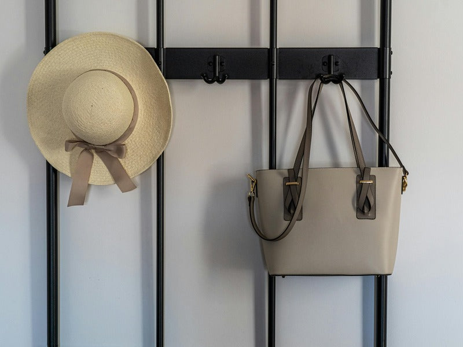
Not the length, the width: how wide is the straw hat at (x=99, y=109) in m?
0.36 metres.
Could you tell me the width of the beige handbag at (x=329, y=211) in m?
0.39 metres.
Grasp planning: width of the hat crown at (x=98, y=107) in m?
0.17 metres.
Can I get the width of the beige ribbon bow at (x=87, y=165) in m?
0.15 metres.
